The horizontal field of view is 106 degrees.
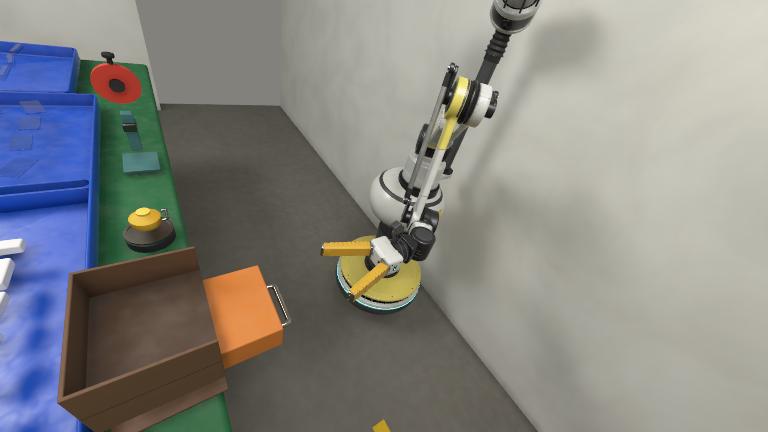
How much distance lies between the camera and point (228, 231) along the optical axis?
1.810 metres

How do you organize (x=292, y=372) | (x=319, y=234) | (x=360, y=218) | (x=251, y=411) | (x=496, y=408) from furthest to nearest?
(x=360, y=218), (x=319, y=234), (x=496, y=408), (x=292, y=372), (x=251, y=411)

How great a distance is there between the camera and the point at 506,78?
1.166 m

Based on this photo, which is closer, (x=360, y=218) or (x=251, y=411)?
(x=251, y=411)

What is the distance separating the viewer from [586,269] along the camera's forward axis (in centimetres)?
106.3

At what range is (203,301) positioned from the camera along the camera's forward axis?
0.575 meters

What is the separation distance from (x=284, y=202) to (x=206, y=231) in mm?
547

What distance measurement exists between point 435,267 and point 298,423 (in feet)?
3.325

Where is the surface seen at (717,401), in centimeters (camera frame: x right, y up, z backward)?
(97.6, -54.3, -84.7)

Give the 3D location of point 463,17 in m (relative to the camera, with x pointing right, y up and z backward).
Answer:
(0.348, 0.869, -1.267)

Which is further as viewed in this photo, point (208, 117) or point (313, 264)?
point (208, 117)

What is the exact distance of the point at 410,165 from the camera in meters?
1.111

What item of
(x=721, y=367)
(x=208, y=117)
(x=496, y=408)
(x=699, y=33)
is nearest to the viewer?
(x=699, y=33)

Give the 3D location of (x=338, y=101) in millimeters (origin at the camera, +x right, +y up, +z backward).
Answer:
(-358, 902, -2280)

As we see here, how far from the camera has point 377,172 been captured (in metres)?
2.034

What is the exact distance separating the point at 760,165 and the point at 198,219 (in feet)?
7.773

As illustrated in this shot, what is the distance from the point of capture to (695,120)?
30.52 inches

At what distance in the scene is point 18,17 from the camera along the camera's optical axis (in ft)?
6.318

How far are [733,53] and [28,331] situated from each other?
1.683 meters

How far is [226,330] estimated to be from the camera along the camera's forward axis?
1.839ft

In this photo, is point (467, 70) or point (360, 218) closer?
point (467, 70)

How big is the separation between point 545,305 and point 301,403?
110.8cm

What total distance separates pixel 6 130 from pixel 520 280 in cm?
199.4
